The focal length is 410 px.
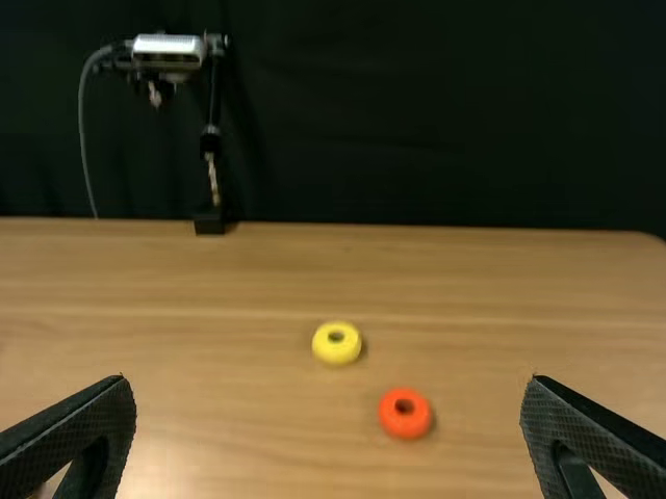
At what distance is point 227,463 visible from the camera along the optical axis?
0.308 metres

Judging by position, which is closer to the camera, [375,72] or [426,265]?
[426,265]

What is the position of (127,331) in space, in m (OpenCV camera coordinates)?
(-0.218, 0.088, 0.441)

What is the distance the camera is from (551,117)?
2.150ft

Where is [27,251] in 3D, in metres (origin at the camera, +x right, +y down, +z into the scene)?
(-0.446, -0.001, 0.596)

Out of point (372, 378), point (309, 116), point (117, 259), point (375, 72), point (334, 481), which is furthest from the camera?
point (309, 116)

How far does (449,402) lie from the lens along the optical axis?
13.97 inches

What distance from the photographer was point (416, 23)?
617 mm

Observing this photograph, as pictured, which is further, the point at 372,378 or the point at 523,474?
the point at 372,378

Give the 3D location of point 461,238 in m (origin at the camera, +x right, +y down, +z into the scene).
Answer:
(0.207, -0.020, 0.618)

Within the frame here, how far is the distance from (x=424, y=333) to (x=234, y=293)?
0.756 ft

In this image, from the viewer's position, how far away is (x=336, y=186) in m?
0.753

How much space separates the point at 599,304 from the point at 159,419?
1.614 feet

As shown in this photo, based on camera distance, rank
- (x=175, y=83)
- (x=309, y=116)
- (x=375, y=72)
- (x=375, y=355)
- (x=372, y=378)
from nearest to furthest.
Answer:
(x=372, y=378) → (x=375, y=355) → (x=175, y=83) → (x=375, y=72) → (x=309, y=116)

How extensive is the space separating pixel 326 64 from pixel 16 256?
557 millimetres

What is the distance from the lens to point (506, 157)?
692mm

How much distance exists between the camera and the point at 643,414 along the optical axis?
0.343 m

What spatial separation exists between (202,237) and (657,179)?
764 millimetres

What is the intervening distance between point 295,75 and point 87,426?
68.0cm

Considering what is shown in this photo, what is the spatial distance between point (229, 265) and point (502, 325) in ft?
1.152

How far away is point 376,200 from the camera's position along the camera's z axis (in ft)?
2.478

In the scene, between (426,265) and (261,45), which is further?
(261,45)

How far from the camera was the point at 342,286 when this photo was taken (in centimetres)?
51.1
